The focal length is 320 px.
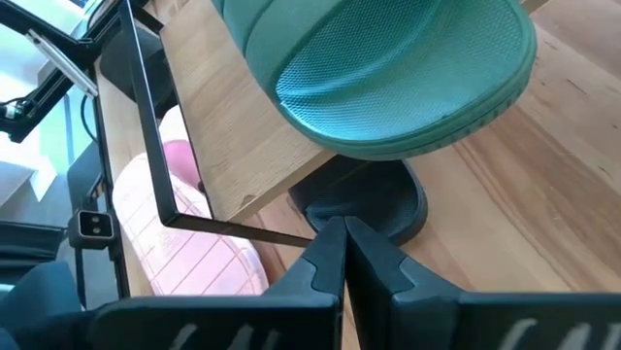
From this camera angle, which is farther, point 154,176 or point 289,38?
point 154,176

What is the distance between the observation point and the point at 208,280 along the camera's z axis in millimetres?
300

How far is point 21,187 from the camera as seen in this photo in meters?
2.51

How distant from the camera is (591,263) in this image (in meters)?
0.21

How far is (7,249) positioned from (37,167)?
48.37 inches

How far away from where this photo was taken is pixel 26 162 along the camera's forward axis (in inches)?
97.86

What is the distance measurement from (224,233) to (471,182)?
0.19 meters

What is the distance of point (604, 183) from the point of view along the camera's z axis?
21.5 centimetres

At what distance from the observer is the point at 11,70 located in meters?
2.00

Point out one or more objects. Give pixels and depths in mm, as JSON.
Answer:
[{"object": "dark slide", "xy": [374, 198], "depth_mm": 254}]

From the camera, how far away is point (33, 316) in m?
1.01

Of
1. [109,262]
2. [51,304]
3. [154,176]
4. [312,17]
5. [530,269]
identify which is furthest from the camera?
[51,304]

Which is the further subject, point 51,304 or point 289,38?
point 51,304

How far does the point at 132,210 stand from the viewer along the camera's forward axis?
336 millimetres

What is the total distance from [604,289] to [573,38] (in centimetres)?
19.0

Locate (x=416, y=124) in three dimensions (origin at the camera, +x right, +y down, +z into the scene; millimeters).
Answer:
(35, -18, 110)

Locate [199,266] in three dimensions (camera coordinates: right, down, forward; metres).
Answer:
(-0.114, 0.088, 0.303)

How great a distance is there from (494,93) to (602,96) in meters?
0.20
